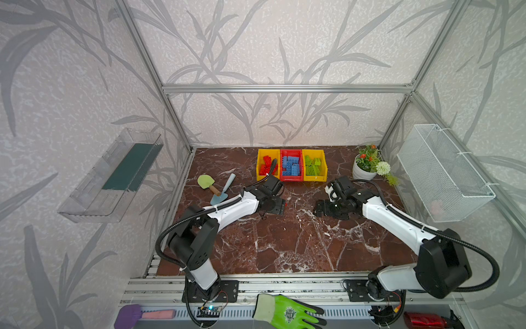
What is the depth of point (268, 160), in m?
1.117
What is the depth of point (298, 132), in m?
1.196
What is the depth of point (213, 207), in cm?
50.4
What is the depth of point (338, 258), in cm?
82.7
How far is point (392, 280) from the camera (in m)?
0.593
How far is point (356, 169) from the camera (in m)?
1.002
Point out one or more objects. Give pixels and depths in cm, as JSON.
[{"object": "blue lego", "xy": [291, 163], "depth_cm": 111.2}, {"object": "green toy spade", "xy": [205, 181], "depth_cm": 107.4}, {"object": "teal toy trowel", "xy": [231, 177], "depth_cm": 106.0}, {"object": "white potted flower plant", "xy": [368, 163], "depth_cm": 96.3}]
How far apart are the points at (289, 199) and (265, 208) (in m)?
0.332
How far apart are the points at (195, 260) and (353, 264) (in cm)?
64.2
